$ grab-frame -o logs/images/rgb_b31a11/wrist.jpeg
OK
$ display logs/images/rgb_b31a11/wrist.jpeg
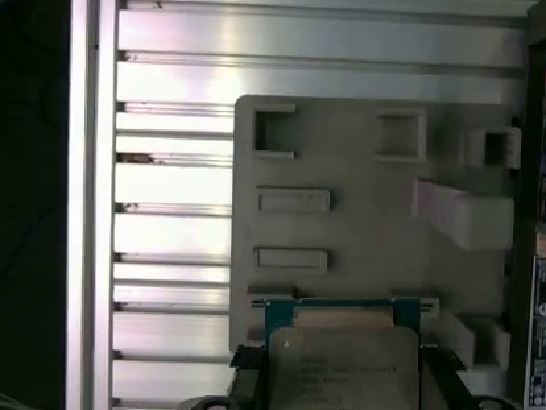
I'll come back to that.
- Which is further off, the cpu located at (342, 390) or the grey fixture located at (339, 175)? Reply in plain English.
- The grey fixture is the farther one.
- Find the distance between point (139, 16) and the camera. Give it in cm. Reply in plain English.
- Roughly 40.1cm.
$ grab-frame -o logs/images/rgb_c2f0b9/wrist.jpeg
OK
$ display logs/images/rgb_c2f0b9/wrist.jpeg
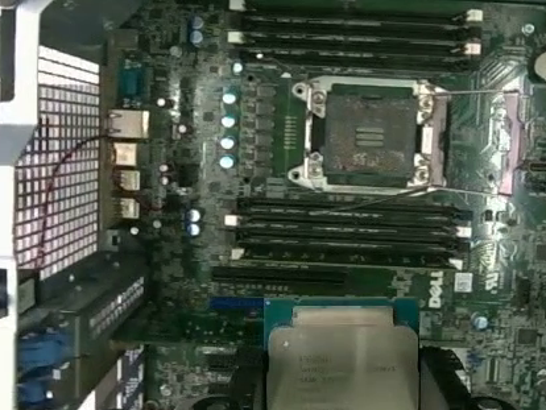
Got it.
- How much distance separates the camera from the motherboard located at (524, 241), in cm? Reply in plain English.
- The motherboard located at (524, 241) sits about 34.0cm away.
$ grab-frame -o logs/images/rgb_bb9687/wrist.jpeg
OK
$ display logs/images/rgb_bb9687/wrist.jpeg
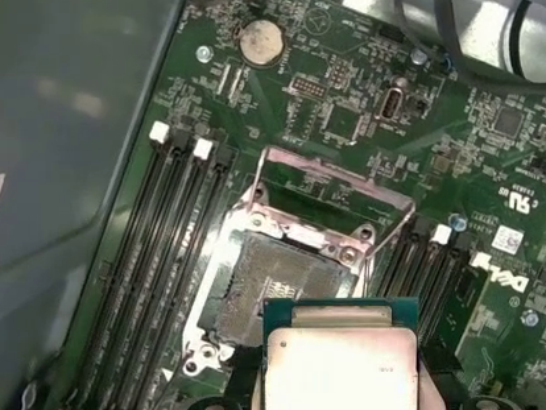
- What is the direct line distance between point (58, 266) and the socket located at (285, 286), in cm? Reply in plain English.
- My estimate is 10.2cm.
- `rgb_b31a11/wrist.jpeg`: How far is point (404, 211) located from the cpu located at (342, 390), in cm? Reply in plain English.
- approx 27.5cm
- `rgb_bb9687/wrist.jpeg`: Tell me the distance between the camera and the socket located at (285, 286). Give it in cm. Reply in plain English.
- Its depth is about 25.9cm.
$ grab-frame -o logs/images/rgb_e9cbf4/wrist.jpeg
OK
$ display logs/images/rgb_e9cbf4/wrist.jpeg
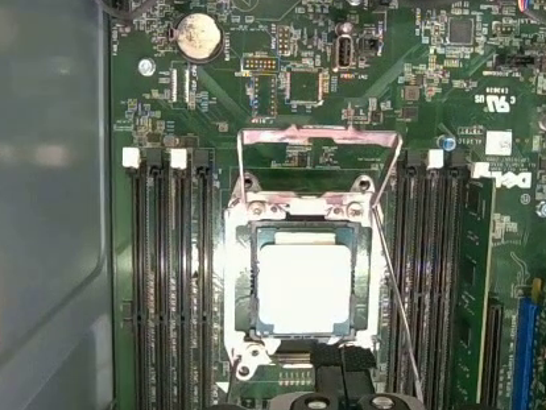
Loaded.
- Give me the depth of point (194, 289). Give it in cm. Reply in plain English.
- Approximately 26.0cm.
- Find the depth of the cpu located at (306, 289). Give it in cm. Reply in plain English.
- I'd say 25.3cm.
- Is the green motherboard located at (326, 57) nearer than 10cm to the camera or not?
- No.
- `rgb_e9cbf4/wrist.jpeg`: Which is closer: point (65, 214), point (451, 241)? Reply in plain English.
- Point (65, 214) is nearer.
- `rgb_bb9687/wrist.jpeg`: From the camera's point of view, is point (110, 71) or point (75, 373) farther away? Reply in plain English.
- I think point (75, 373).
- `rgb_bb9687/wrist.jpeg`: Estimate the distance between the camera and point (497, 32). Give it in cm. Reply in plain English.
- The depth is 24.8cm.
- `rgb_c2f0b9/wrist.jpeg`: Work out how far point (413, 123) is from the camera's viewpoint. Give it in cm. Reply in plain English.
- About 33.2cm from the camera.
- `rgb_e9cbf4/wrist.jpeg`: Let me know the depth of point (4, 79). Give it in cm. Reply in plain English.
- Around 15.0cm.
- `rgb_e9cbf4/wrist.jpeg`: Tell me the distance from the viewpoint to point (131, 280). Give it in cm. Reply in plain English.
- That's 25.9cm.
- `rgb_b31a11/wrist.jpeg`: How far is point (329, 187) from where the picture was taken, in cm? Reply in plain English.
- Close to 40.4cm.
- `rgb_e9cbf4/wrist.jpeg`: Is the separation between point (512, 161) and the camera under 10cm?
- No.
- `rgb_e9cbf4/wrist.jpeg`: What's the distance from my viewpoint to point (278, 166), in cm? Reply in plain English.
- Somewhere near 25.1cm.
